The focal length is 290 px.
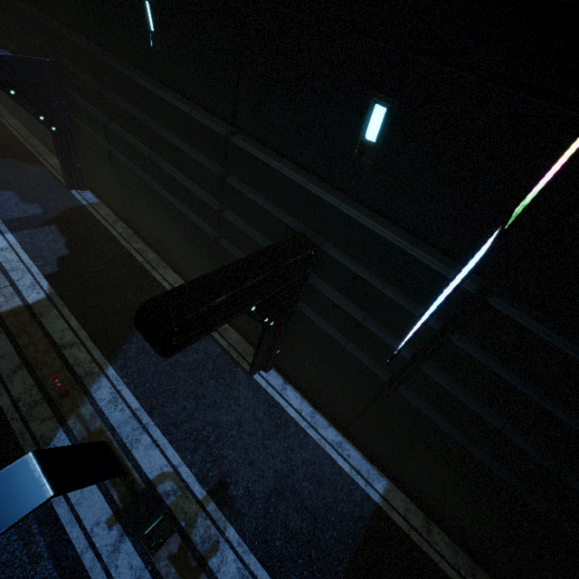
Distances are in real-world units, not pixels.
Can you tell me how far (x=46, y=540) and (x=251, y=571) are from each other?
3.98 meters

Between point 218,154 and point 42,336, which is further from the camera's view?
point 42,336

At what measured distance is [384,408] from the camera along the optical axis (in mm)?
7055

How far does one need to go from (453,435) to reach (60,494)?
21.0ft

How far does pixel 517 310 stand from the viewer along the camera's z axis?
4.25 meters

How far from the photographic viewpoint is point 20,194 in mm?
12102

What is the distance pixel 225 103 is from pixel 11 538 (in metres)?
9.58

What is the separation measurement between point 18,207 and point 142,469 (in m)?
11.6

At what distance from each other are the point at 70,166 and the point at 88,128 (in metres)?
2.49

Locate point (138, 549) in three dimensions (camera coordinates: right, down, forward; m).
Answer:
(-2.99, 5.17, 5.75)

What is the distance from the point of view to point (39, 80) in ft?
33.2

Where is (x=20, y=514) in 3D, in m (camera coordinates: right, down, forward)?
(-1.63, 1.36, 1.75)

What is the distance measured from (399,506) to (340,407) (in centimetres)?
273

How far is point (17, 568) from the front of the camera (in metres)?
5.19

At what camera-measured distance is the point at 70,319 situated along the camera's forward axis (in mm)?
8766

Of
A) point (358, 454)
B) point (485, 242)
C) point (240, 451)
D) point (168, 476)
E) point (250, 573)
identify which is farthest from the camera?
point (358, 454)

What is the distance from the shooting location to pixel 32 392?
23.6 ft

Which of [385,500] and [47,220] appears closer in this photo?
[385,500]

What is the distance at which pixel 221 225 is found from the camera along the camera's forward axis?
7934 mm

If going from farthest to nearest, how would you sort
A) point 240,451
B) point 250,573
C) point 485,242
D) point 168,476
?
point 240,451, point 168,476, point 250,573, point 485,242

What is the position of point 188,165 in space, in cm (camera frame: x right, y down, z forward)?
(-271, -334, 777)

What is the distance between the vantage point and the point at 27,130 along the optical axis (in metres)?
15.9

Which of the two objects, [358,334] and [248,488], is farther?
[248,488]
